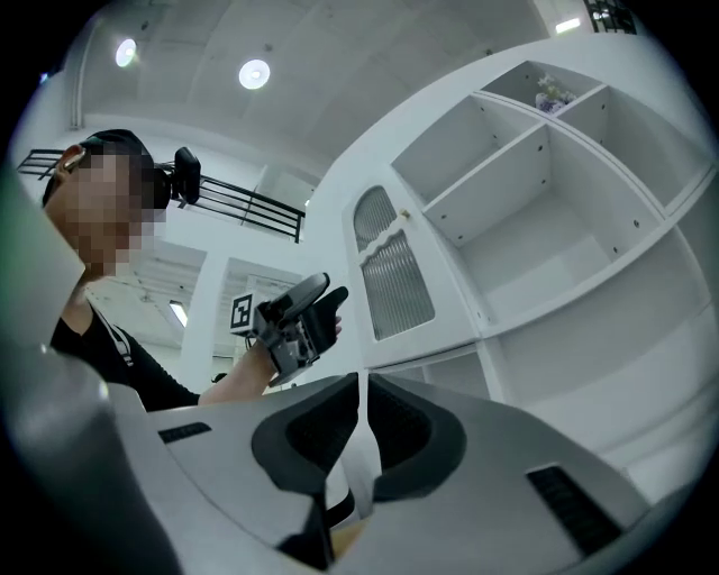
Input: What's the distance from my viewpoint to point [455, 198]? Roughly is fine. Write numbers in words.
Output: Three hundred seventy-five millimetres.
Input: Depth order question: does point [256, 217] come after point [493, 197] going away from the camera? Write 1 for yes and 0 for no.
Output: 1
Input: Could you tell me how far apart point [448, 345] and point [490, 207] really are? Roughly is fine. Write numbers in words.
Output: Four hundred twenty-eight millimetres.
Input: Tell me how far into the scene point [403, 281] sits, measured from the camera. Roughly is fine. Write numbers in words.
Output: Four hundred fourteen millimetres.
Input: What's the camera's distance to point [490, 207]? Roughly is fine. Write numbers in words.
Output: Four hundred five millimetres.
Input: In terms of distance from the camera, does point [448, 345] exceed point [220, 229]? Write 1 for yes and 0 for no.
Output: 0
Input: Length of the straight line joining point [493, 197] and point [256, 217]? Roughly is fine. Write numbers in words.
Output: Two thousand seven hundred seven millimetres.
